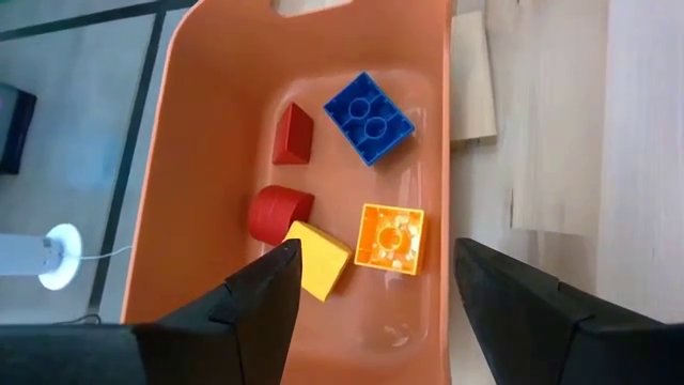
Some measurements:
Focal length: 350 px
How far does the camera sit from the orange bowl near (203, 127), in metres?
0.198
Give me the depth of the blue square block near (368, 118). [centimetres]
19.5
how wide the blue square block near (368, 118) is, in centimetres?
3.2
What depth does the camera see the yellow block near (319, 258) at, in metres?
0.186
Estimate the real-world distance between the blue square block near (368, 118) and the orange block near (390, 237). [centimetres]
6.8
